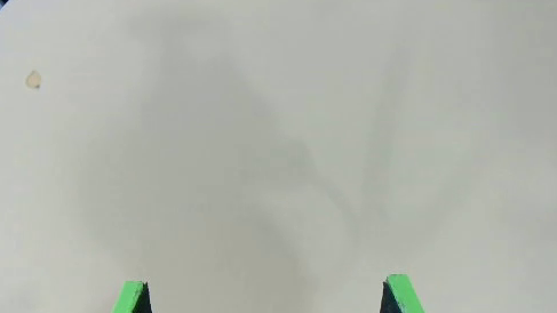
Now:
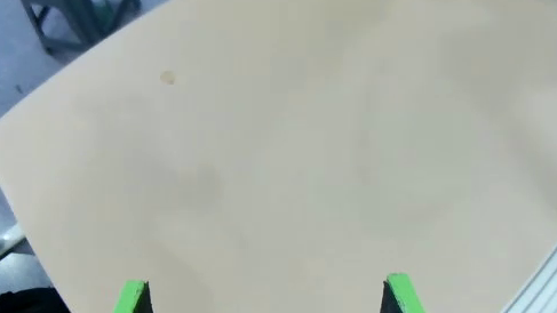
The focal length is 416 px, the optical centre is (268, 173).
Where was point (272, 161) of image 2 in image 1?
[169, 183]
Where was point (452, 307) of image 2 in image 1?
out of view
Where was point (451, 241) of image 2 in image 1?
[452, 277]
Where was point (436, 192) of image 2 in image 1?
[429, 205]
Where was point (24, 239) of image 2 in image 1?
hidden
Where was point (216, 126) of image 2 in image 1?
[93, 140]
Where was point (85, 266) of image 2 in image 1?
out of view
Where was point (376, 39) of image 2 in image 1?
out of view
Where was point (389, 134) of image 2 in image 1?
[349, 118]
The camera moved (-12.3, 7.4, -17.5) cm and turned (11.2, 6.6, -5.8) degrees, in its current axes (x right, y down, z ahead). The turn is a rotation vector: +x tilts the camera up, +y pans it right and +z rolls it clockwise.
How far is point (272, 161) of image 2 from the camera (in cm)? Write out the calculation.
Same point in image 1: (169, 183)
Lens distortion: small
With the camera's turn undone = (169, 183) rotated by (-11.2, -6.6, 5.8) degrees = (109, 254)
Disparity in x = 109 − 272 = -163 px
Pixels from centre = 109 − 268 = -159 px
Depth = (focal length × move right − pixels from centre × move ahead) / disparity = (416 × (-12.3) − (-159) × (-17.5)) / (-163) = (-5116.8 − 2782.5) / (-163) = -7899.3 / (-163) = 48.5 cm
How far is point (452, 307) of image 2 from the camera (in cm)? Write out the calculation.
Same point in image 1: out of view, so can't triangulate
Depth ≈ 45.4 cm
